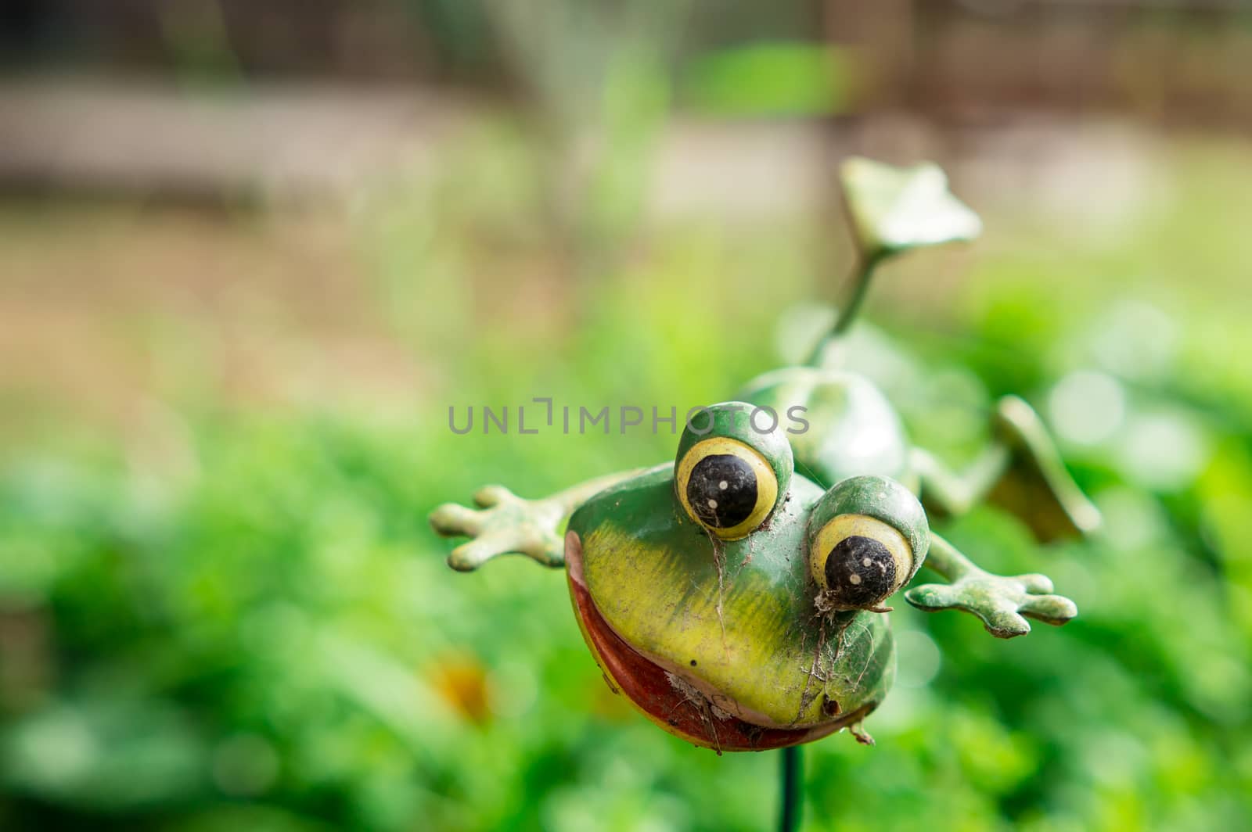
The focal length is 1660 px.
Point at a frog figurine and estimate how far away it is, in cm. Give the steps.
Location: (786, 529)
Opposite edges: (596, 660), (1017, 399)
Span in the image = sqrt((1017 - 596)^2 + (660 - 399)^2) = 495 px
Actual span: about 12.5 cm
Distance = focal length * actual span / span in the image = 1660 * 12.5 / 495 = 41.9 cm
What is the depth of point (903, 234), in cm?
52.8
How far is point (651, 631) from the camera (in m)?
0.41
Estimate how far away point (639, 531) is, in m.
0.43
